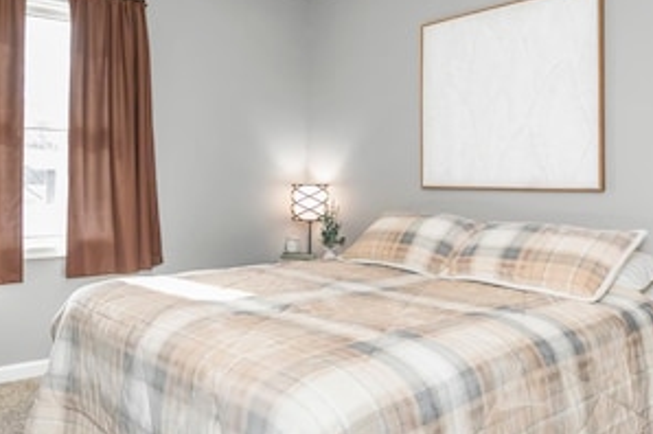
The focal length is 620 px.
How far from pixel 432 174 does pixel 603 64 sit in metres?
1.08

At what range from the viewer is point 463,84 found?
3.72 m

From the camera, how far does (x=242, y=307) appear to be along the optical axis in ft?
7.29

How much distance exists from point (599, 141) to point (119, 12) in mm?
2720

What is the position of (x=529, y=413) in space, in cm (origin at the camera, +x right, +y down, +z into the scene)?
(59, 59, 195)

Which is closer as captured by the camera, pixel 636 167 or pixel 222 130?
pixel 636 167

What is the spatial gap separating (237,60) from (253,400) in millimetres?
3203

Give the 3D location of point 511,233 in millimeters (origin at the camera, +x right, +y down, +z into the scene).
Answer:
(849, 80, 3103)

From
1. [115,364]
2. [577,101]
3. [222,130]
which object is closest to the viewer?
[115,364]

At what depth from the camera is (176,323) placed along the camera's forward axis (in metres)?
2.01

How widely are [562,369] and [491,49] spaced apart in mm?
2039

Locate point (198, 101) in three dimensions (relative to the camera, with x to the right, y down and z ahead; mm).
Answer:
(-885, -778, 4082)

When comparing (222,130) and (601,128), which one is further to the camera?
(222,130)

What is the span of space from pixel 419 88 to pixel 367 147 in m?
0.57

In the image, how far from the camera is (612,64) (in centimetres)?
317

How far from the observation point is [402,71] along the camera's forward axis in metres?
4.08

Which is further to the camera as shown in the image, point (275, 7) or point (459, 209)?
point (275, 7)

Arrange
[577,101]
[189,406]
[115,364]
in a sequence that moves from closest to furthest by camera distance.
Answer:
[189,406] < [115,364] < [577,101]

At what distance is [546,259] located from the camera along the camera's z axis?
2.87 metres

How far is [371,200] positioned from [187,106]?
1396 mm

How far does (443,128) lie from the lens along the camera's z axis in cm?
383

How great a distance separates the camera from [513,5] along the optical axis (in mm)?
3495

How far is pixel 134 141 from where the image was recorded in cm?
368
